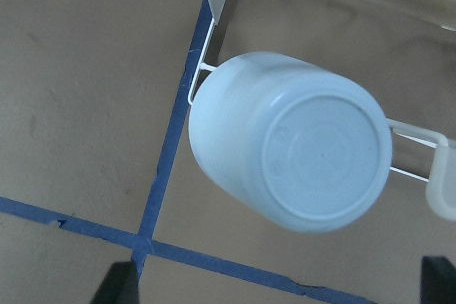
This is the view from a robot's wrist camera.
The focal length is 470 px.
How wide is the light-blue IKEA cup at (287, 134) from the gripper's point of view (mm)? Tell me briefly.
The breadth of the light-blue IKEA cup at (287, 134) is about 55 millimeters.
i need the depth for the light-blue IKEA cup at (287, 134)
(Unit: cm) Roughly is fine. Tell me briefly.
The light-blue IKEA cup at (287, 134) is at a depth of 16 centimeters.
